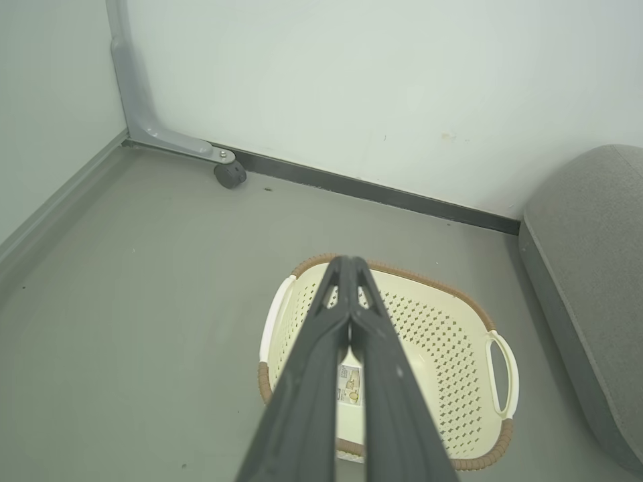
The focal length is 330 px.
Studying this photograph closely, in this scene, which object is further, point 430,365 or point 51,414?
point 430,365

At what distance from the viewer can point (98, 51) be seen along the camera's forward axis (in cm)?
54.2

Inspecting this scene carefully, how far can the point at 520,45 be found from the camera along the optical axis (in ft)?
1.732

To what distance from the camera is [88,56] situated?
1.718 ft

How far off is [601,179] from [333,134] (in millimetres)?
511

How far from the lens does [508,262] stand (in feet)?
2.453

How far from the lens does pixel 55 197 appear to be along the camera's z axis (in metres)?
0.522

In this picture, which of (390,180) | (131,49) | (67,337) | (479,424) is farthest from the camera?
(390,180)

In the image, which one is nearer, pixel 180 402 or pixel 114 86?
pixel 180 402

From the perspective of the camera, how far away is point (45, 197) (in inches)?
19.70

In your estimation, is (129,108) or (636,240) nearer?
(636,240)

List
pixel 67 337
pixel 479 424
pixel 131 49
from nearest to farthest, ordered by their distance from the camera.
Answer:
pixel 479 424 < pixel 67 337 < pixel 131 49

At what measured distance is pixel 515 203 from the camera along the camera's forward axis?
2.477 ft

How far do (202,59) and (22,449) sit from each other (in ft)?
2.113

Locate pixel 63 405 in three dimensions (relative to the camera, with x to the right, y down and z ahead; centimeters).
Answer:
(-32.4, 20.7, 40.3)

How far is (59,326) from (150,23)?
52.0 centimetres

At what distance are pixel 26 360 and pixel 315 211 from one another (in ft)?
1.759

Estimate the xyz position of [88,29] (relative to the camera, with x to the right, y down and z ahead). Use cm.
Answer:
(-35.5, -32.3, 50.8)

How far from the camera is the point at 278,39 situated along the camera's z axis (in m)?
0.577

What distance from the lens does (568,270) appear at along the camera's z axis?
0.541m

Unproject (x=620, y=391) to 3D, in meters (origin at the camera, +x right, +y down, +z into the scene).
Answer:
(0.425, 0.214, 0.400)

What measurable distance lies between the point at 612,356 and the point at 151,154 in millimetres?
938

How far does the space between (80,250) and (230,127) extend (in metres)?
0.366
